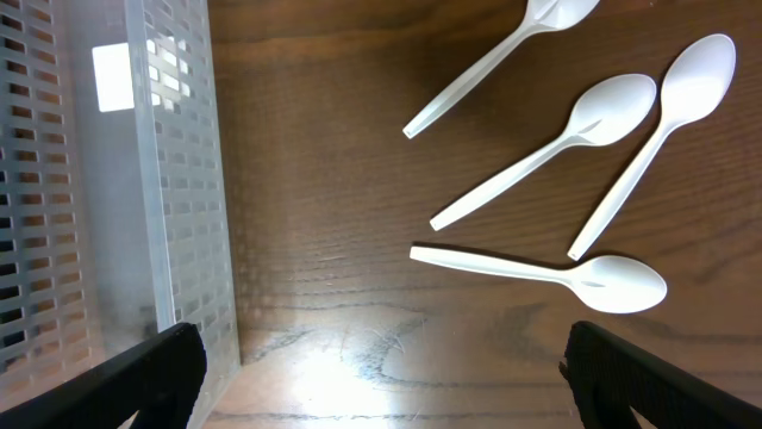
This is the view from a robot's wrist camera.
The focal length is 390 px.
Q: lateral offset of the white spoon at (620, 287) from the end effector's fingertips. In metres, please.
0.16 m to the right
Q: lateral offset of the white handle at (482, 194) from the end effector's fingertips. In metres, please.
0.07 m to the right
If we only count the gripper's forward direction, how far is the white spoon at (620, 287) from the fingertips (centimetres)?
14 cm
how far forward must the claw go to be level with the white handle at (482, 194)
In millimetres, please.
164 mm
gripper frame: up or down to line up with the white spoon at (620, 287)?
down
